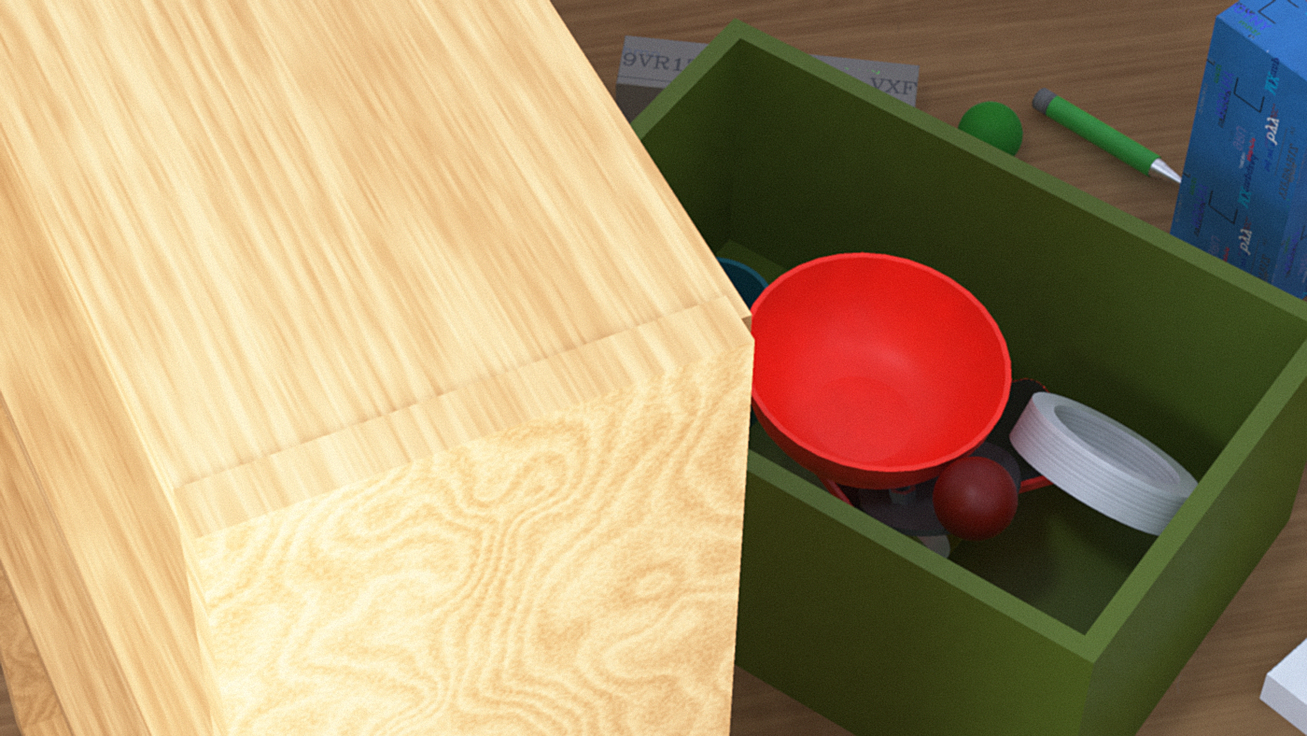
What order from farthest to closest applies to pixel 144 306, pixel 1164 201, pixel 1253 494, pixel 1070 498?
pixel 1164 201, pixel 1070 498, pixel 1253 494, pixel 144 306

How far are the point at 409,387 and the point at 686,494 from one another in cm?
9.3

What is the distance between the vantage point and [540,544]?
2.776ft

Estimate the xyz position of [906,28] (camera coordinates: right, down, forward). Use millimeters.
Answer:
(161, -215, 1983)

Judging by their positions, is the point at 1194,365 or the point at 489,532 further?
the point at 1194,365

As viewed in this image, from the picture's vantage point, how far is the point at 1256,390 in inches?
65.65

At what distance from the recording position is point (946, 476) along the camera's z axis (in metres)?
1.574

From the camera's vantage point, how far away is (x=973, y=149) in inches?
66.22

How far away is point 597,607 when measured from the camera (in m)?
0.882

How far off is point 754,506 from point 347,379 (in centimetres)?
76.1

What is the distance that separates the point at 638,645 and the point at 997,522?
0.685 meters

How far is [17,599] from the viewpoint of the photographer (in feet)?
4.500

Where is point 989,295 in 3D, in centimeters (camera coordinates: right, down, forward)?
(18.8, -4.0, 175.0)

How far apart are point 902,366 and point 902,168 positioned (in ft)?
0.387

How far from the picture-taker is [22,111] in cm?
87.1

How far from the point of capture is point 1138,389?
1725mm

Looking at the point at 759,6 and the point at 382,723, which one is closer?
the point at 382,723
